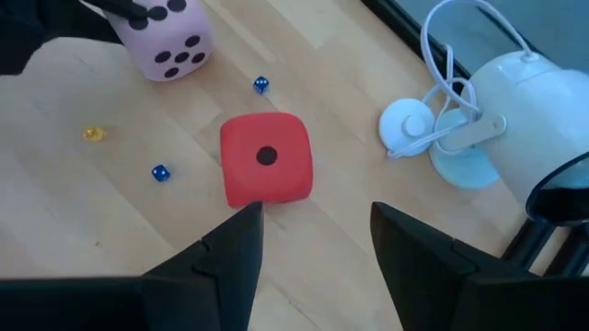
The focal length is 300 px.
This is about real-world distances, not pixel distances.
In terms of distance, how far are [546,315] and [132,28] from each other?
317mm

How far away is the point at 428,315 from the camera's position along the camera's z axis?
7.1 cm

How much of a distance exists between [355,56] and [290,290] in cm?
29.4

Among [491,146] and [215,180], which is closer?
[491,146]

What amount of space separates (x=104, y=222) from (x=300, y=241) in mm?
204

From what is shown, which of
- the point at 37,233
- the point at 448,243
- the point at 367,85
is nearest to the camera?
the point at 448,243

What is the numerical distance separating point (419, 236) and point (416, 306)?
1.8 cm

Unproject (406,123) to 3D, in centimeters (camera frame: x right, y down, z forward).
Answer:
(13.0, -4.6, 34.2)

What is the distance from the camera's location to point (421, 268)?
0.07 metres

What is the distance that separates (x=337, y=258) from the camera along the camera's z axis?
334 mm

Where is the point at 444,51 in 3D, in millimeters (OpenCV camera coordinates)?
(198, -146, 387)

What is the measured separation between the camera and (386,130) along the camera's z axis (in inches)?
13.98

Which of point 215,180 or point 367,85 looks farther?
point 367,85

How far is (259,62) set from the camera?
0.36m

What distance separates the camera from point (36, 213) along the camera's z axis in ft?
0.96

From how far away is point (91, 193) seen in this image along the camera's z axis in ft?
1.00

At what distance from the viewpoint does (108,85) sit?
328 millimetres

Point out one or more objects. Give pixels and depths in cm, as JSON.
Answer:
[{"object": "red die", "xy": [266, 172], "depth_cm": 25.6}]
